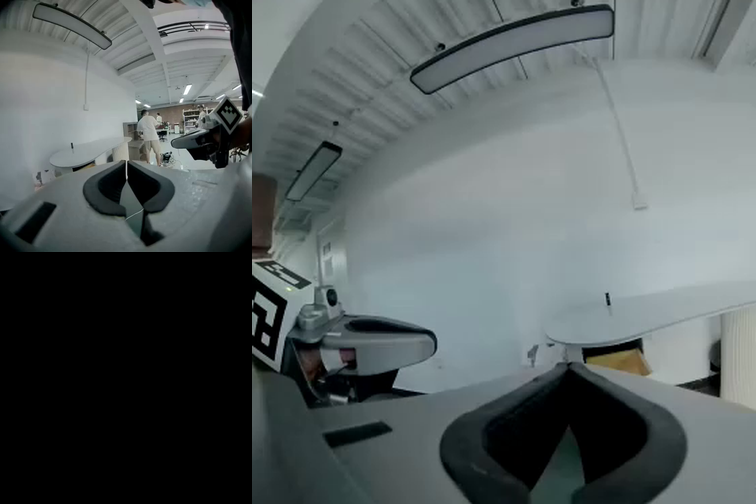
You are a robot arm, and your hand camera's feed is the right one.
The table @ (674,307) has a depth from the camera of 62.6 cm.
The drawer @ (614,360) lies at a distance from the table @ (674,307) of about 34.1 cm.
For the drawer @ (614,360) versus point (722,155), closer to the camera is the drawer @ (614,360).
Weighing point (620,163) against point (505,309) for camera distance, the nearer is point (620,163).
